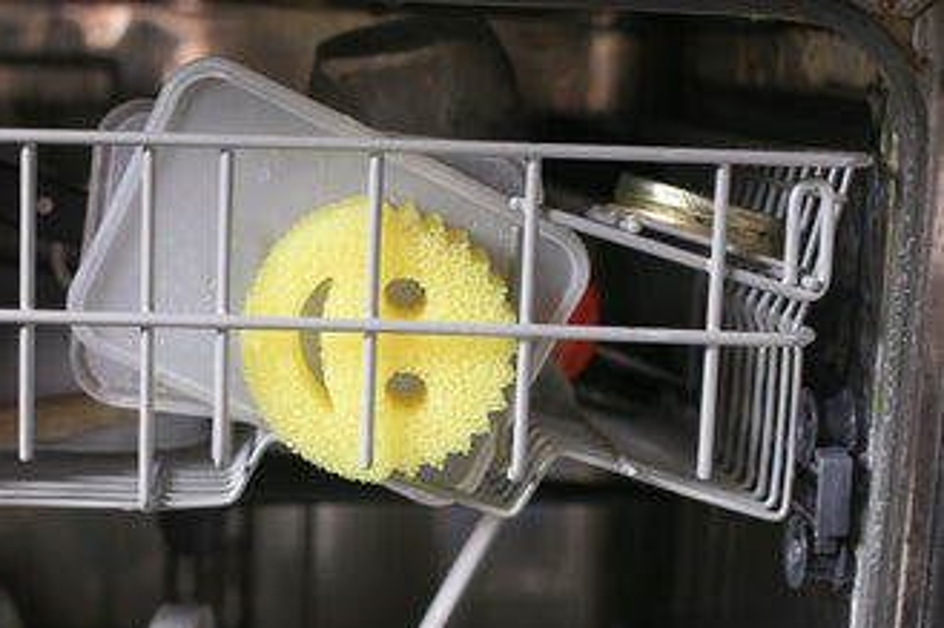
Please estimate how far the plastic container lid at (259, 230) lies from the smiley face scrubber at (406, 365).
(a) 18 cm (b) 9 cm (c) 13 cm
b

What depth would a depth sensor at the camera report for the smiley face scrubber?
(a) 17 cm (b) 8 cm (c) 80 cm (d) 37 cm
c

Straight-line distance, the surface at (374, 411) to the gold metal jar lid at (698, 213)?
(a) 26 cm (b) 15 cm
b

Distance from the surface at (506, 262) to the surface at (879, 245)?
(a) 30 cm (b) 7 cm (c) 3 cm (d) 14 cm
d

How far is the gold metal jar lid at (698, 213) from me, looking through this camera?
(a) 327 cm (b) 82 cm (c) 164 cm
b

